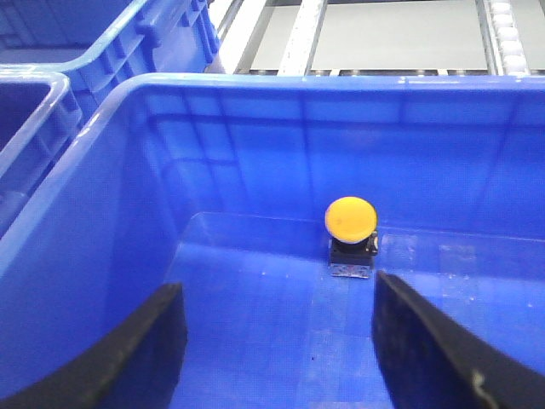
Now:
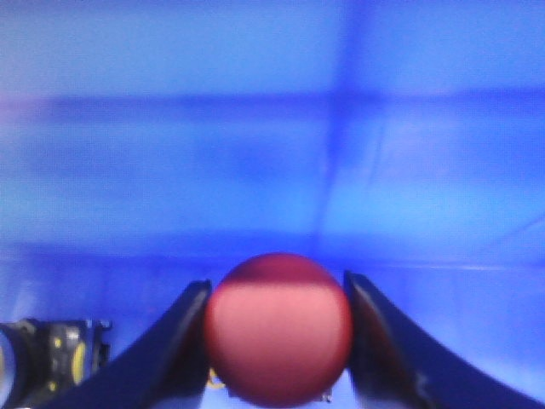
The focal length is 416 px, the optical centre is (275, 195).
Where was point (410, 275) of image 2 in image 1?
[529, 244]
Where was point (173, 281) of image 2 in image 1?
[409, 238]
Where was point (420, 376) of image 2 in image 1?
on the gripper
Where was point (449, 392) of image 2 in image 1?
on the gripper
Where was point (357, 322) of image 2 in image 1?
on the gripper
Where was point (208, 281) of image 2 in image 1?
on the gripper
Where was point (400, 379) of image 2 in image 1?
on the gripper
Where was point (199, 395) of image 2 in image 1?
on the gripper
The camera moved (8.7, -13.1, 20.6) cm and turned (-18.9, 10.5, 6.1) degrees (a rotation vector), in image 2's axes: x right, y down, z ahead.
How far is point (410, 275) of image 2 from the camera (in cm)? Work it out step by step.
In image 1: (529, 244)
Lens distortion: small
Without the rotation = (529, 244) rotated by (18.9, -10.5, -6.1) degrees = (435, 85)
Disparity in y = 85 - 275 = -190 px
Pixels from centre = 85 - 195 = -110 px
Depth = (focal length * move down - pixels from centre * move ahead) / disparity = (416 * (-13.1) - (-110) * 20.6) / (-190) = (-5449.6 - (-2266)) / (-190) = -3183.6 / (-190) = 16.8 cm
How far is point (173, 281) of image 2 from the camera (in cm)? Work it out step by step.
In image 1: (409, 238)
Lens distortion: small
Without the rotation = (409, 238) rotated by (18.9, -10.5, -6.1) degrees = (327, 89)
Disparity in y = 89 - 281 = -192 px
Pixels from centre = 89 - 195 = -106 px
Depth = (focal length * move down - pixels from centre * move ahead) / disparity = (416 * (-13.1) - (-106) * 20.6) / (-192) = (-5449.6 - (-2183.6)) / (-192) = -3266 / (-192) = 17.0 cm
